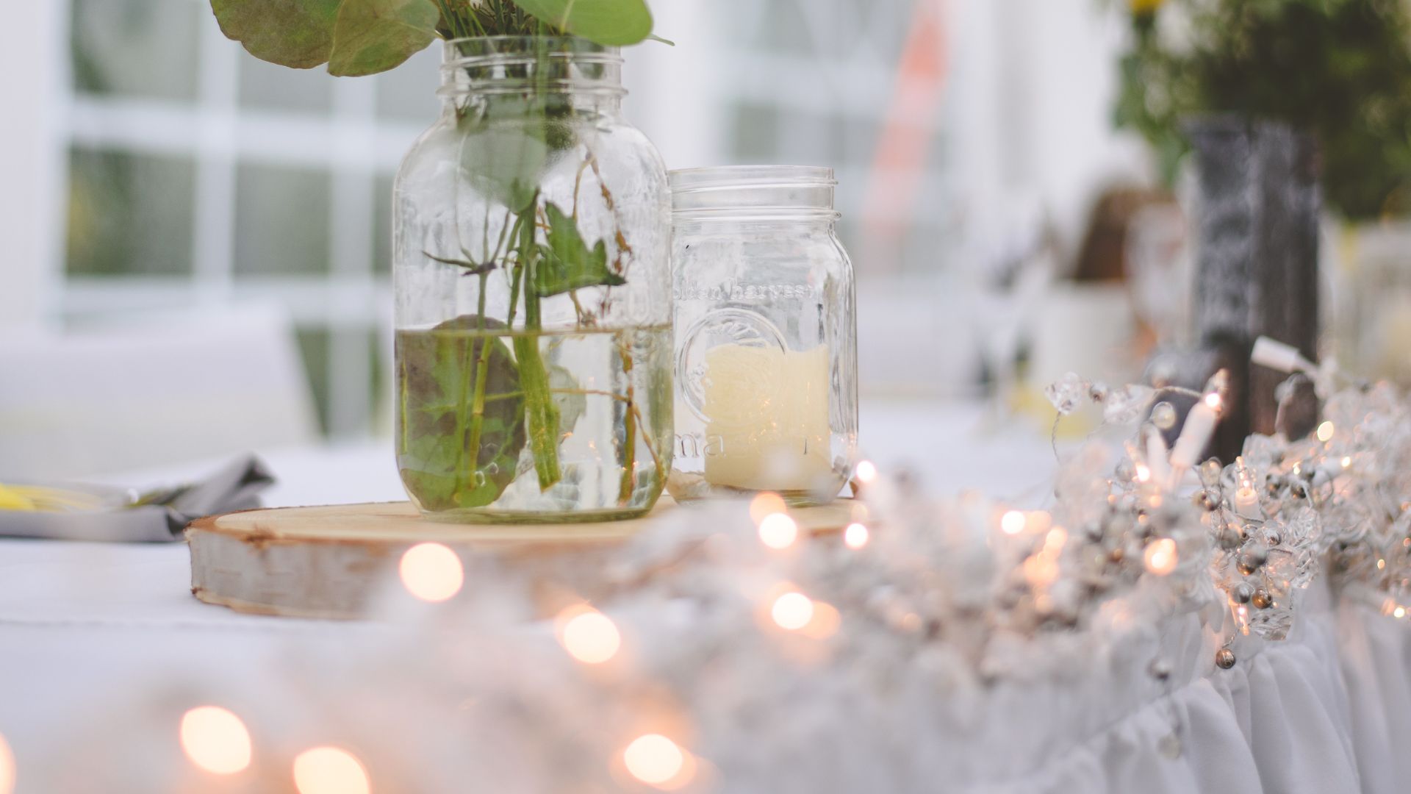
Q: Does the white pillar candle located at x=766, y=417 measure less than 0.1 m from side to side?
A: Yes
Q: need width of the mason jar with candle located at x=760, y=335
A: 0.068 m
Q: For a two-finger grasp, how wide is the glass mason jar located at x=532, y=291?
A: 0.094 m
